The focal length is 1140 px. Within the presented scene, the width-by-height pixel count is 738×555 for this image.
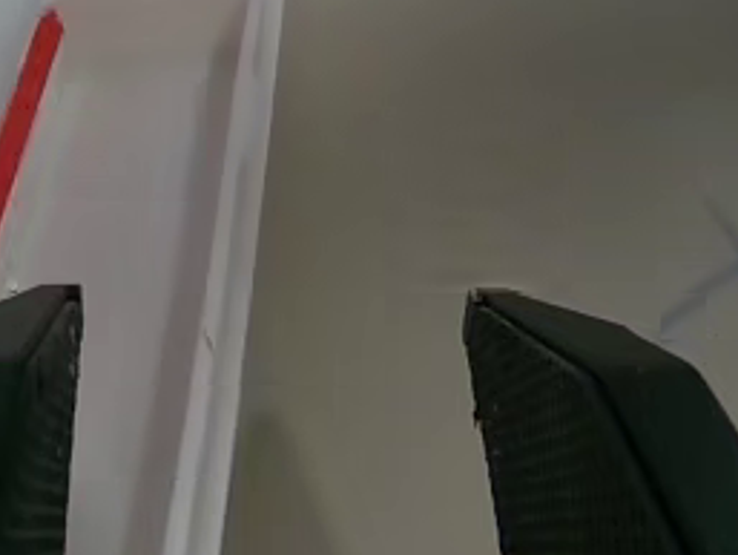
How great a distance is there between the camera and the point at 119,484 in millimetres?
139

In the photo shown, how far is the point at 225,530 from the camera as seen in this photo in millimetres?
142

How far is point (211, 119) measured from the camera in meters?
0.188

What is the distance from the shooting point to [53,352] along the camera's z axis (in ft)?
0.305

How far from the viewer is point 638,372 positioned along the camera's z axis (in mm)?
82

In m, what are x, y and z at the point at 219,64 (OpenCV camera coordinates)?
(-0.027, -0.038, 0.198)

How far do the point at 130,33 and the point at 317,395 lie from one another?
82 mm

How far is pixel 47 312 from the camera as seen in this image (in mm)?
101

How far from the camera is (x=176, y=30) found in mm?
200

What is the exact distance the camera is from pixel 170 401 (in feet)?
0.485

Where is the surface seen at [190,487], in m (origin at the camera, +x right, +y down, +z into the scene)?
(-0.021, 0.024, 0.131)

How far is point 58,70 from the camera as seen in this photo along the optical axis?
194 millimetres

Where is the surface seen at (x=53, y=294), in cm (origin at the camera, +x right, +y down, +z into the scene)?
(-3.1, 0.2, 10.9)

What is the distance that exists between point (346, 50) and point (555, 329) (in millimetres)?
129
